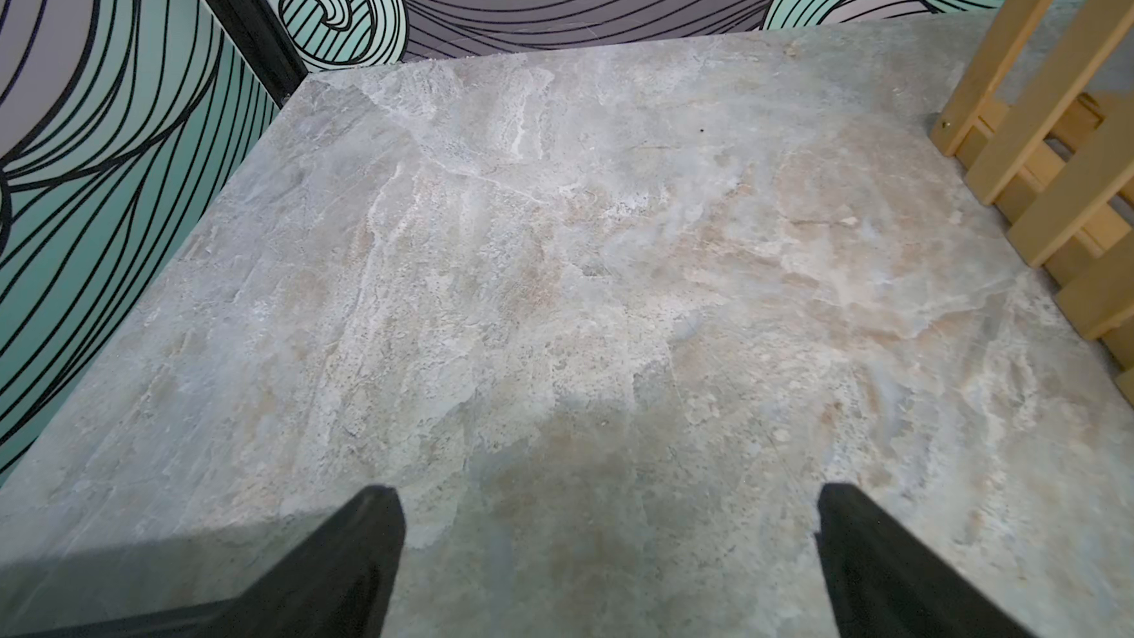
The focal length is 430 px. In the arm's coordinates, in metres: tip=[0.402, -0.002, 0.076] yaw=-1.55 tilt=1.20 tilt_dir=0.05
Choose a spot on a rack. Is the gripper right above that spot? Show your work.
Rack: pixel (1094, 187)
Where the gripper would land: (625, 562)
Offset right in the image ≈ 0.195 m
Offset up in the image ≈ 0.110 m
Image right, in the arm's axes = (cos(yaw), sin(yaw)) = (cos(-1.55), sin(-1.55)) = (0.021, -1.000)
Image up, in the arm's axes = (-sin(yaw), cos(yaw)) = (1.000, 0.021)
Move = offset right × image right + offset up × image up = 0.195 × (0.021, -1.000) + 0.110 × (1.000, 0.021) = (0.114, -0.193) m
New position = tip + move = (0.402, -0.002) + (0.114, -0.193) = (0.516, -0.195) m
Distance to move = √(0.114² + (-0.193)²) = 0.224 m
Lined up (within 0.02 m)? 0.224 ≥ 0.02, so no
